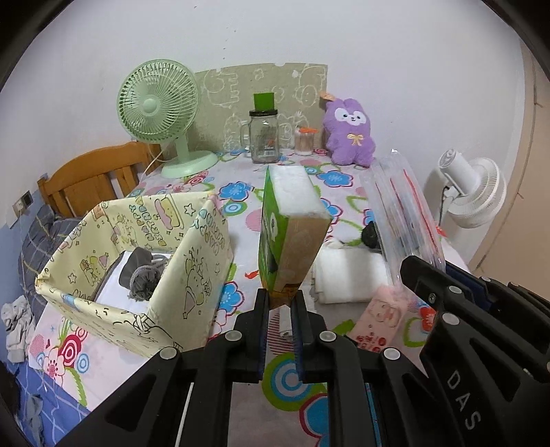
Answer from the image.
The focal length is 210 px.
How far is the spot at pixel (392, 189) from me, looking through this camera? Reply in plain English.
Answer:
The depth of the spot at pixel (392, 189) is 127mm.
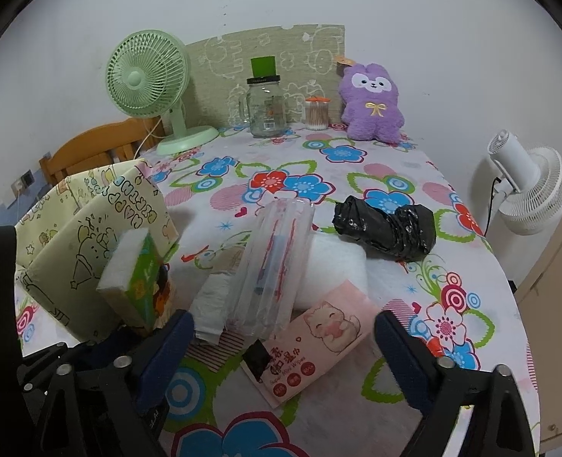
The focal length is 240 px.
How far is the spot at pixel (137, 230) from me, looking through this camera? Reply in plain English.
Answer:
The depth of the spot at pixel (137, 230) is 140mm.
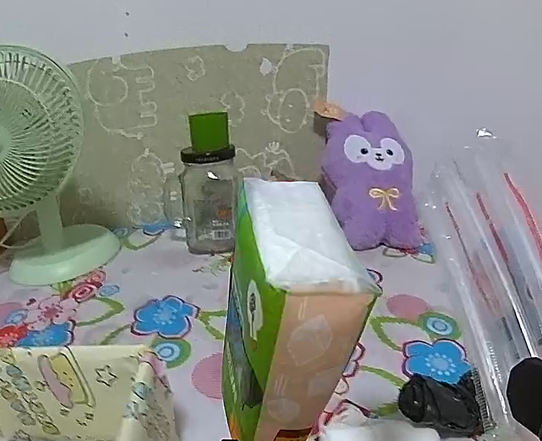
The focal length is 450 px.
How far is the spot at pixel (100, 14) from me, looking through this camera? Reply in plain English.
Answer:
The depth of the spot at pixel (100, 14) is 603mm.
